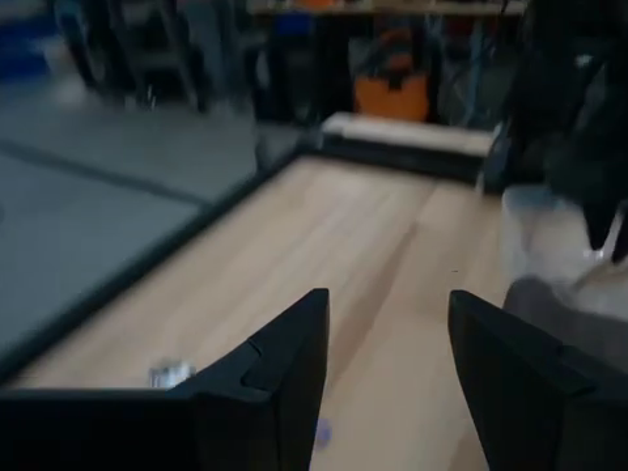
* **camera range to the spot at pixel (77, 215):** 95.6 in
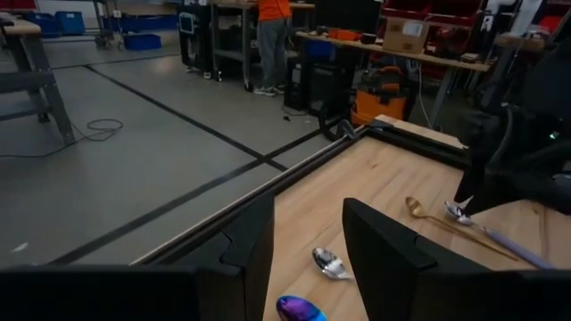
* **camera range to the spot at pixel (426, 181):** 23.6 in
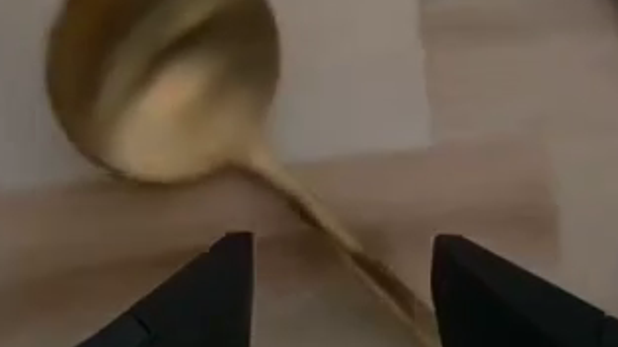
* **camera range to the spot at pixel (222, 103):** 4.3 in
